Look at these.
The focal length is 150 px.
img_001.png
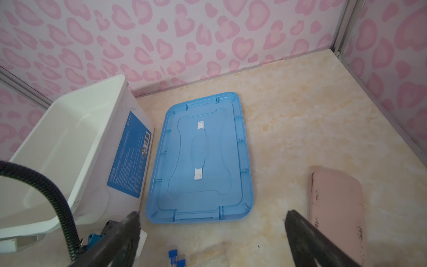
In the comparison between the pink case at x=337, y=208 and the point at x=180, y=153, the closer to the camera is the pink case at x=337, y=208.
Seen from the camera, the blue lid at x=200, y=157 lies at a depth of 38cm.
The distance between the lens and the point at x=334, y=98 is 37cm.
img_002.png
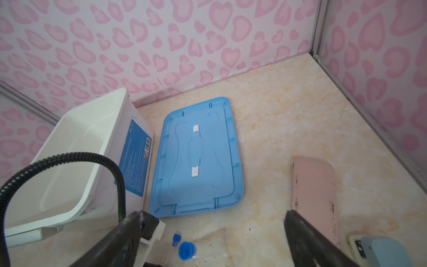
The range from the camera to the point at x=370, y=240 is 20cm.
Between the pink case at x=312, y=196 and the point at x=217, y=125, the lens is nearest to the pink case at x=312, y=196.
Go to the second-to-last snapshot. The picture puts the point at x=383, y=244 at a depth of 22cm.
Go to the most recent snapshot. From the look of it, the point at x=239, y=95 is 52cm from the camera.
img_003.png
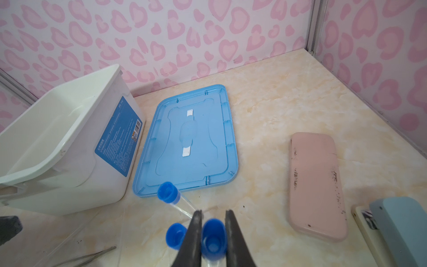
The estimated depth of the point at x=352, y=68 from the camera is 42cm.
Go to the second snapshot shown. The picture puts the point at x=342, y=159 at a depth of 31cm.
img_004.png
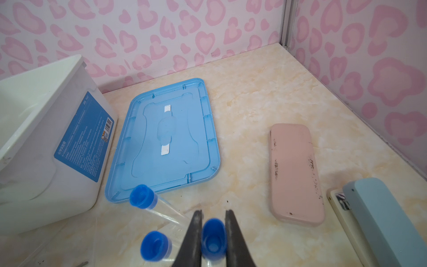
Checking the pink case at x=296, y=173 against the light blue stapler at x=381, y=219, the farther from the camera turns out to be the pink case.
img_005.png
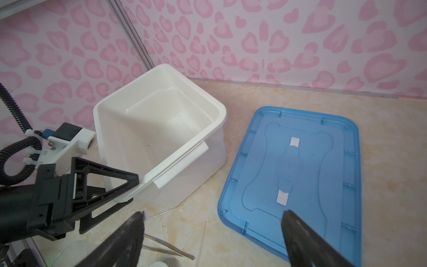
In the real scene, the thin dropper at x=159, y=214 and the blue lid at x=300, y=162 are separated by 36cm, point to point.
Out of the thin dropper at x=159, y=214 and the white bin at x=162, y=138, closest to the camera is the thin dropper.
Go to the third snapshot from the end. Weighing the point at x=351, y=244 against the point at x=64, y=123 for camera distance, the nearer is the point at x=351, y=244.
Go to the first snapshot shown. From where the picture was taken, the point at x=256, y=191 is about 31cm away.
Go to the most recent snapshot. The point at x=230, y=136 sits 45cm from the camera.
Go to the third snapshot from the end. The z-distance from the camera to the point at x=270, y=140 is 33cm.
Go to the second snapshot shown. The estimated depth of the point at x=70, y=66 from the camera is 57cm.
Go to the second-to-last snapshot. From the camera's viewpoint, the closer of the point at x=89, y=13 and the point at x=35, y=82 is the point at x=35, y=82.
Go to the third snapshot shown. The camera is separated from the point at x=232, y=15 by 50cm.
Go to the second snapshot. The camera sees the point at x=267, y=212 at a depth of 30cm.
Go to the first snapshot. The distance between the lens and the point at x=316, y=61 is 45cm.
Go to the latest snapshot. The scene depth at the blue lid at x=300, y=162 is 35cm.
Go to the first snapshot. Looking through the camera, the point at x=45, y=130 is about 37cm away.
